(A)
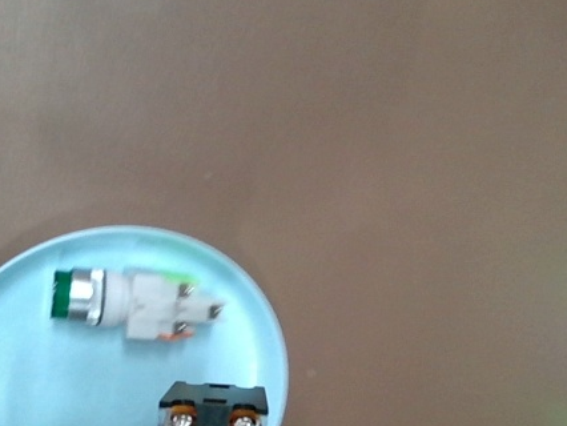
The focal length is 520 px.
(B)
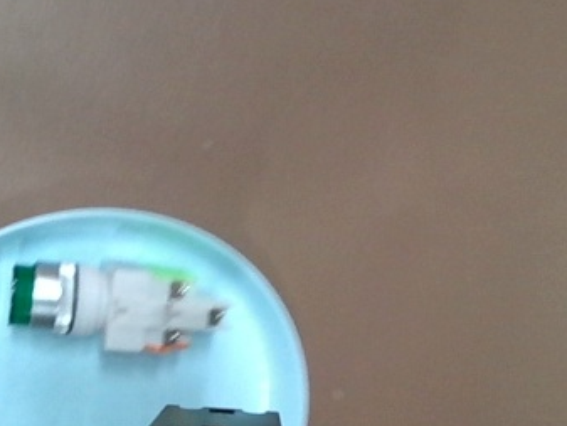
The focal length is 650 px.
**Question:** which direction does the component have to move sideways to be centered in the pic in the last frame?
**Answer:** right

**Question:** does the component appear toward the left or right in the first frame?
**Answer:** left

